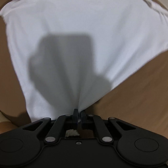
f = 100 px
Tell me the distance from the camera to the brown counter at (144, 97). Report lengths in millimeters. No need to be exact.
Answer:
150
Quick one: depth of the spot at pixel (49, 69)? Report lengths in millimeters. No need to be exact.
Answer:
135
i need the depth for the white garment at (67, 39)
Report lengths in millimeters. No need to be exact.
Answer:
132
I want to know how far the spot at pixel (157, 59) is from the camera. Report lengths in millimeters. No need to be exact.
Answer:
156
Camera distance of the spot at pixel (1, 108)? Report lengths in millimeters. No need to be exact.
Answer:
143
